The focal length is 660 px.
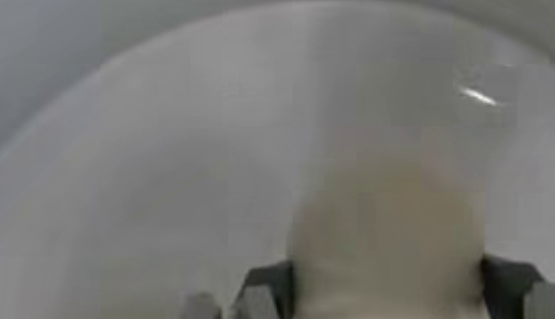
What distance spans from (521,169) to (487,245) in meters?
0.034

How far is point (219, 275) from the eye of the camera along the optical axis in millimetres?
252

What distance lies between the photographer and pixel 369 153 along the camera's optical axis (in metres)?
0.254

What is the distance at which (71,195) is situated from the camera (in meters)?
0.236

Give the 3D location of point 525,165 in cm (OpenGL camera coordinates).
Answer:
(9.7, -0.2, -24.9)

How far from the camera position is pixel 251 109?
0.780 ft

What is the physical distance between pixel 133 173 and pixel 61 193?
0.024 meters

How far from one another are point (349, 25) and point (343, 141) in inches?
1.73

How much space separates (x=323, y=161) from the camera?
245 mm

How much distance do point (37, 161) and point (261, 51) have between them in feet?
0.270

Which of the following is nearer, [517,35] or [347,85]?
[347,85]

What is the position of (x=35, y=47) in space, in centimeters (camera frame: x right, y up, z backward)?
(-8.6, 4.1, -24.8)

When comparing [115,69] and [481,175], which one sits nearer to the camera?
[115,69]

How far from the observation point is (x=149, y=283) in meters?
0.247

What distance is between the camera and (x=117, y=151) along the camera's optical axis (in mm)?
235

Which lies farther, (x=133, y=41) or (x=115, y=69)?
(x=133, y=41)

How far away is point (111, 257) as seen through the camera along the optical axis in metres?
0.244
